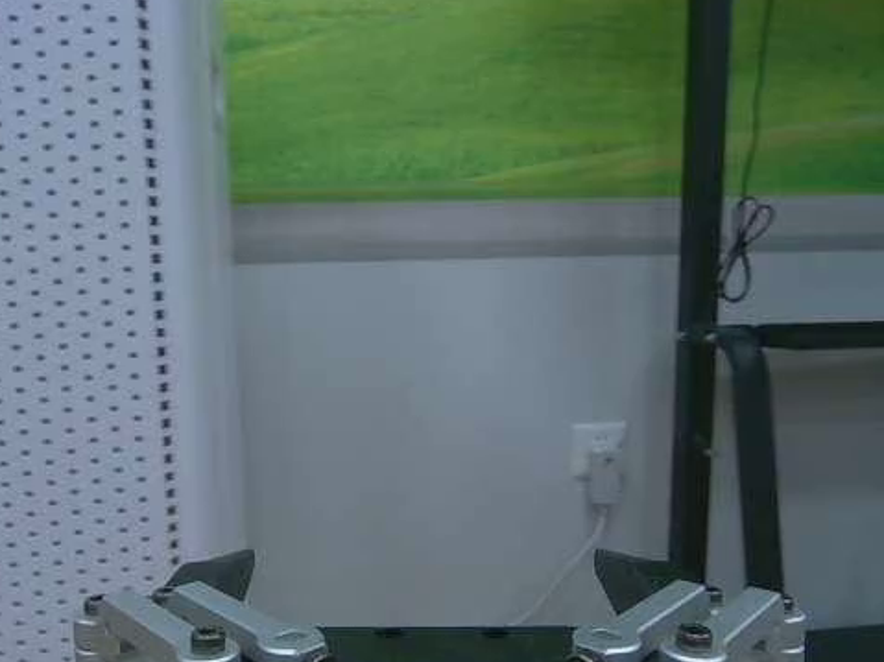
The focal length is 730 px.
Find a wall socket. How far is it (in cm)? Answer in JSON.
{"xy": [600, 437], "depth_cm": 113.1}
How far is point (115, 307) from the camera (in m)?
0.542
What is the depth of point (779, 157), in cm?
109.7
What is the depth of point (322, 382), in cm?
109.5
